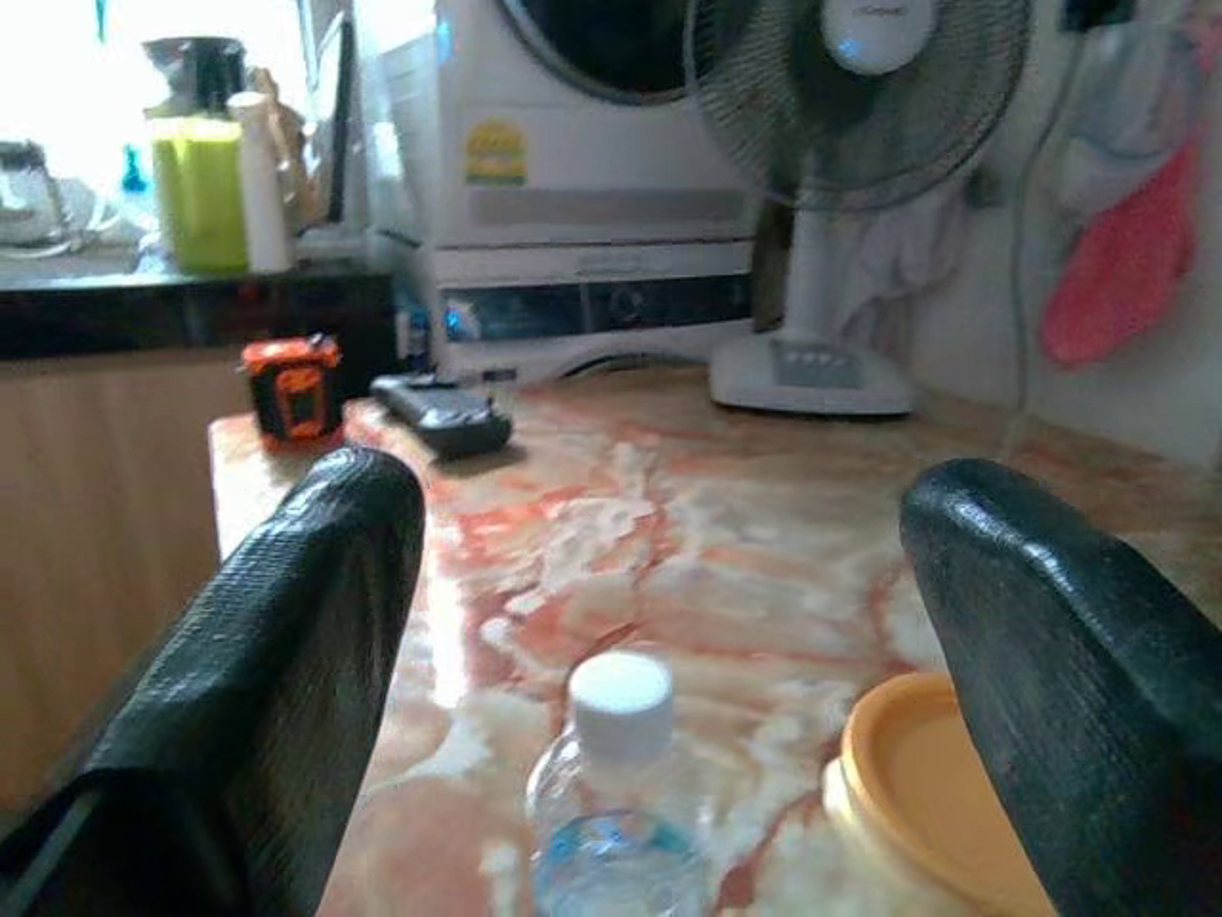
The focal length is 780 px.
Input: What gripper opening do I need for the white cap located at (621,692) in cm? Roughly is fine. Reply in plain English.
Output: About 3 centimeters, judging by the image.
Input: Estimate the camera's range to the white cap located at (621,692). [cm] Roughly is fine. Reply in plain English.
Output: That's 22 centimeters.
